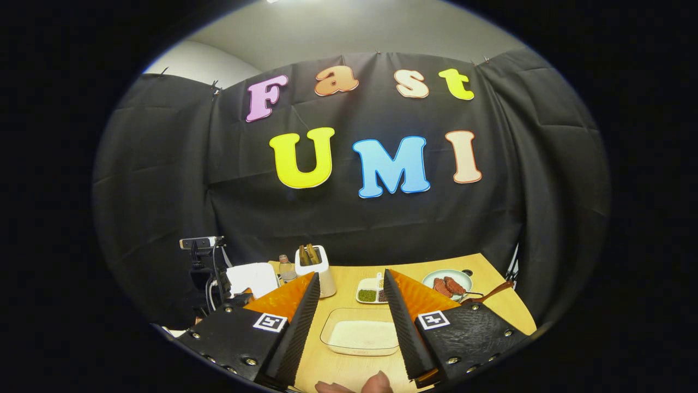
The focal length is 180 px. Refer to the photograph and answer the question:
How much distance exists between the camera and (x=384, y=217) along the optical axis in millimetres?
852

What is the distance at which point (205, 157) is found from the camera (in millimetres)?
759

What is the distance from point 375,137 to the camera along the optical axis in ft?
2.602

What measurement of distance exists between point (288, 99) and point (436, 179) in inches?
35.87

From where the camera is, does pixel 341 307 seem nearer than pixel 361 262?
Yes

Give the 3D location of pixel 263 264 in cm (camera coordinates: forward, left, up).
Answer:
(60.9, 34.6, -29.2)

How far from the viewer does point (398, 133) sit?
30.75 inches

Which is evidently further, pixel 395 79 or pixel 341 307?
pixel 395 79

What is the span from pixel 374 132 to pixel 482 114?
692 mm

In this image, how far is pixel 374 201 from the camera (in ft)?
2.768

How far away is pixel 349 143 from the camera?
805 mm

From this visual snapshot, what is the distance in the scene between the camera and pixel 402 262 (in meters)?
0.877

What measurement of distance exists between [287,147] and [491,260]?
1.328m

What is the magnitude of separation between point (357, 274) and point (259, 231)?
23.59 inches

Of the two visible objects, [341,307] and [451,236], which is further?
[451,236]

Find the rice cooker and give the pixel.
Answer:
[252,279]

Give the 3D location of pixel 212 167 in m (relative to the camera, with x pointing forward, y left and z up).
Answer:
(0.796, 0.813, 0.221)

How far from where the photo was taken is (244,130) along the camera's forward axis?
0.785m

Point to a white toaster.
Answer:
(319, 270)

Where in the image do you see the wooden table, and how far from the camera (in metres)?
[491,272], 0.514 metres
